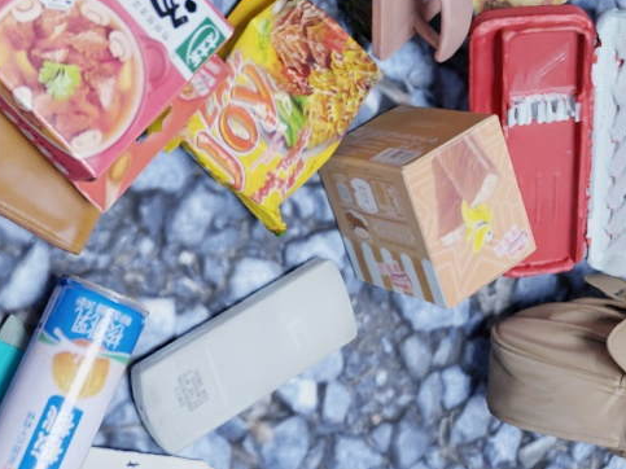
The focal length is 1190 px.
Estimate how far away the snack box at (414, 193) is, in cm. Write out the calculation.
Edge pixels: (393, 107), (466, 299)
Actual span ≈ 12.7 cm
Apparent span = sqrt((466 - 393)^2 + (299 - 107)^2) = 205 px
Depth = focal length * actual span / apparent span = 1190 * 12.7 / 205 = 73.7 cm
